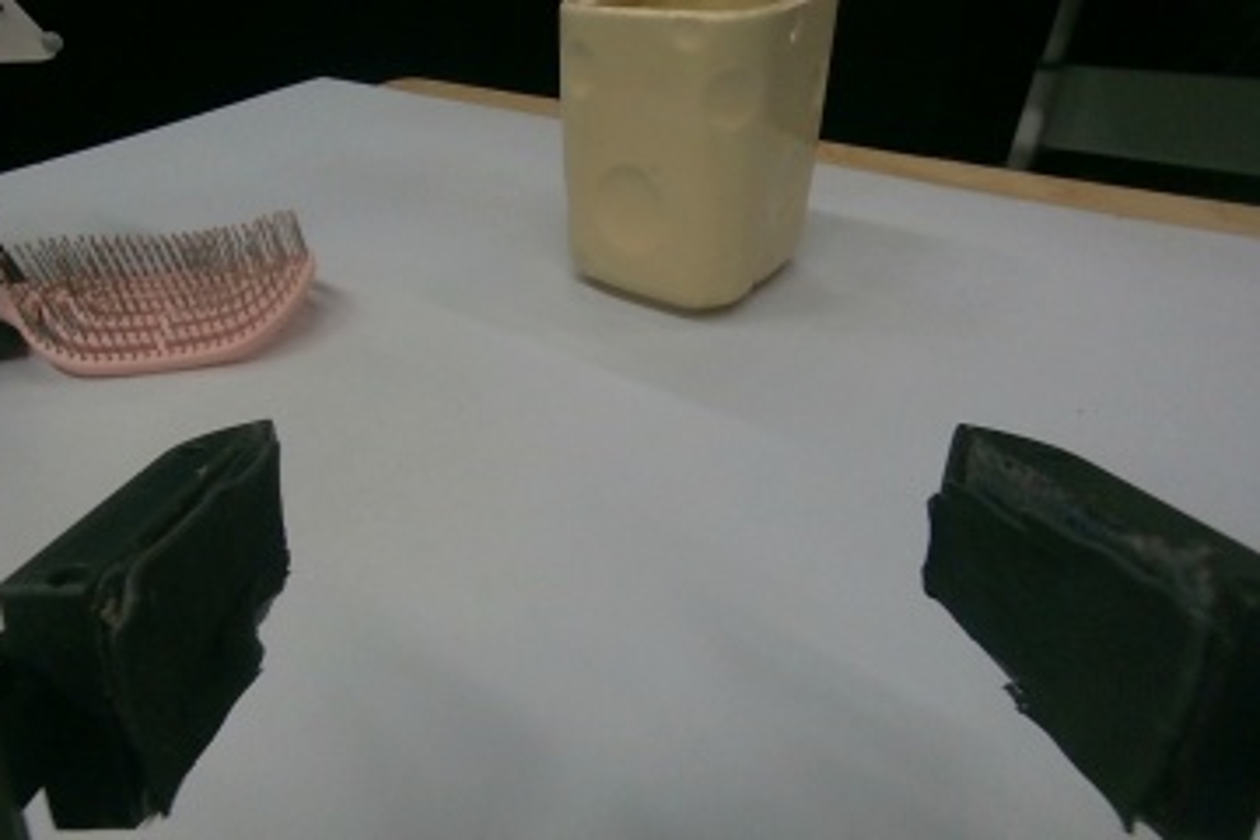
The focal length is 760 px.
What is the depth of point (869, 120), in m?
1.705
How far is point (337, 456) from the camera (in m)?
0.249
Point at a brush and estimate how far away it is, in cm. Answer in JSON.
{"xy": [162, 299], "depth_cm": 31.2}
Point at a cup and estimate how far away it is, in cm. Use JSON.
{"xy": [698, 141], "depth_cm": 25.8}
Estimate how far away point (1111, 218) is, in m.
0.352
